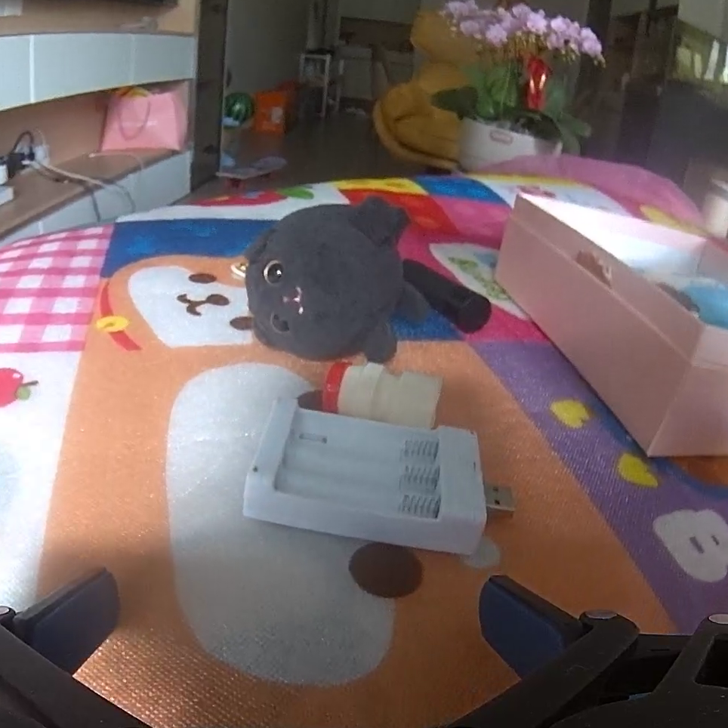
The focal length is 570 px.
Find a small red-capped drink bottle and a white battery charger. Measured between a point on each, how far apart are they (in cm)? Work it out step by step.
Small red-capped drink bottle: at (390, 392), depth ≈ 21.0 cm
White battery charger: at (362, 476), depth ≈ 18.8 cm
Offset across the image ≈ 3.3 cm
Depth offset = 21.0 - 18.8 = 2.2 cm
Total distance = sqrt(offset across the image^2 + depth offset^2) = sqrt(3.3^2 + 2.2^2) = 4.0 cm
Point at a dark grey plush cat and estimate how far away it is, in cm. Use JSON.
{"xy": [325, 287], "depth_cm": 22.0}
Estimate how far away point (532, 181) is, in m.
0.633
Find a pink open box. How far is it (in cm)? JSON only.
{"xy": [671, 335], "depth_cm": 20.3}
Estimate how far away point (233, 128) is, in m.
2.668
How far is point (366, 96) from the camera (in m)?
4.653
